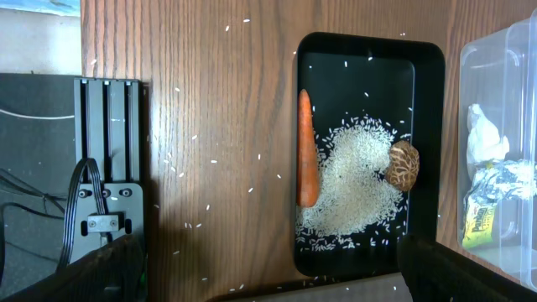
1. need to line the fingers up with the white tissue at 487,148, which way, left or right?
Hmm, right.
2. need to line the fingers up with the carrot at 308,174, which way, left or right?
Hmm, right.
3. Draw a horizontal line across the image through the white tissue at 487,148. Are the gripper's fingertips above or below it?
The gripper's fingertips appear below the white tissue at 487,148 in the image.
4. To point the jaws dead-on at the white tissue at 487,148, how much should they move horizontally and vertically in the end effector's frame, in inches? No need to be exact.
Move the gripper 11 inches right and 3 inches down.
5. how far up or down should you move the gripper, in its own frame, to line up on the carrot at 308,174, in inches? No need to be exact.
In the gripper frame, the vertical correction needed to align with the carrot at 308,174 is 3 inches down.
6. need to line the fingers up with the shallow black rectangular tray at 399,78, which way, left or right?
Hmm, right.
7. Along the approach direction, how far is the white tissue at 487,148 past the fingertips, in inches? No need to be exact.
Approx. 10 inches.
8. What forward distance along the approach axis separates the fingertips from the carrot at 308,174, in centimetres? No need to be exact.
Around 20 centimetres forward.
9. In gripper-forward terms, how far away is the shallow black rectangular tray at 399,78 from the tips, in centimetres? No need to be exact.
Around 29 centimetres to go.
